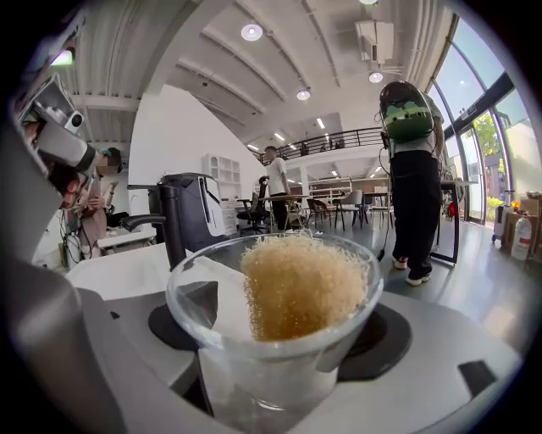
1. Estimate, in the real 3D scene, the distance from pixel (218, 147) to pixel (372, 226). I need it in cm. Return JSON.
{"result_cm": 410.0}
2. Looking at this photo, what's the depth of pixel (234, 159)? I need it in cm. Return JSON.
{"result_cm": 335.4}
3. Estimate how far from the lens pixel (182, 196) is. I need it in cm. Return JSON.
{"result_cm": 123.2}
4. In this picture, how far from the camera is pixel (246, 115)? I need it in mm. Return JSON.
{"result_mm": 5850}
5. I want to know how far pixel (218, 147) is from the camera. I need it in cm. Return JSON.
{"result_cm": 290.6}
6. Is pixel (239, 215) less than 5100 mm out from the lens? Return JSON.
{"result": true}
